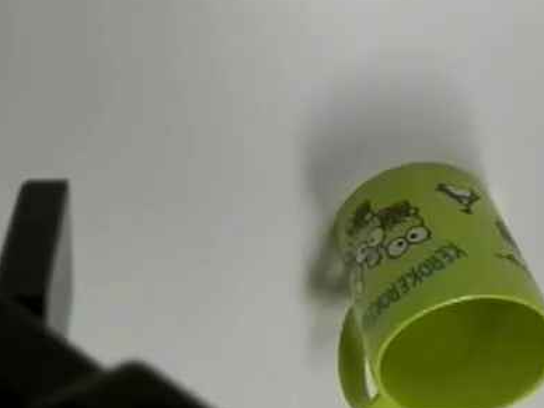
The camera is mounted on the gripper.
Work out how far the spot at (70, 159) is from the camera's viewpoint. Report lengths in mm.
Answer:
about 505 mm
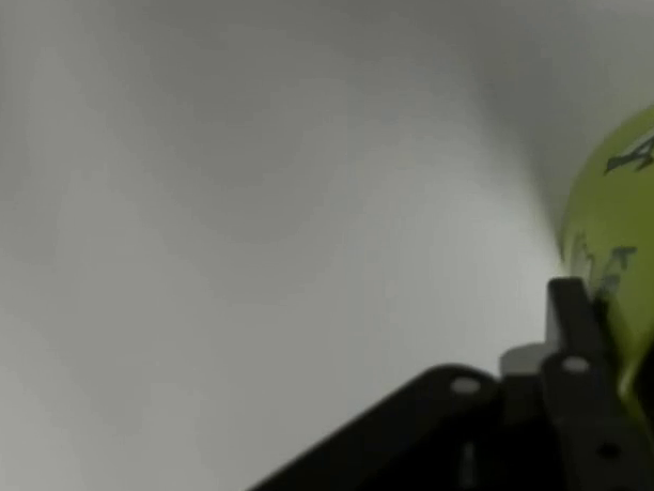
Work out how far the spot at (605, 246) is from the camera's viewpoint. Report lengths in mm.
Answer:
about 163 mm
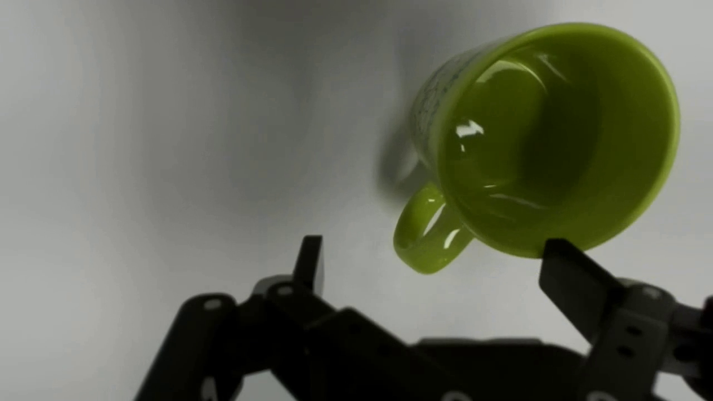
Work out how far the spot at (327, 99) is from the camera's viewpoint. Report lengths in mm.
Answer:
about 237 mm
